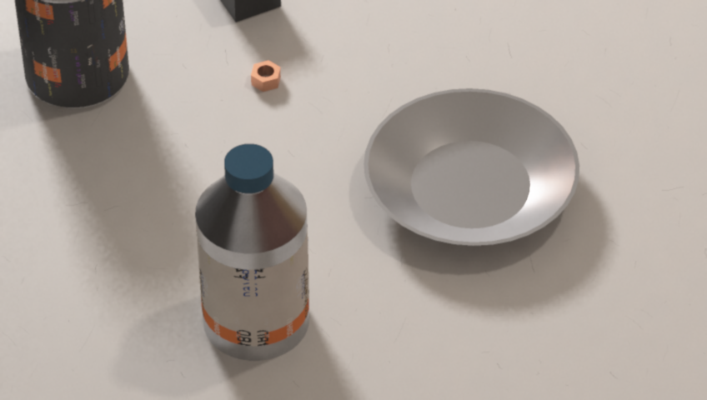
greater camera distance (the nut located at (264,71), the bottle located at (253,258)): the nut
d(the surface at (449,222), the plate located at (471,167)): 5 cm
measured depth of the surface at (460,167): 177 cm
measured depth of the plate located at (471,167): 177 cm
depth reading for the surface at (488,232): 172 cm
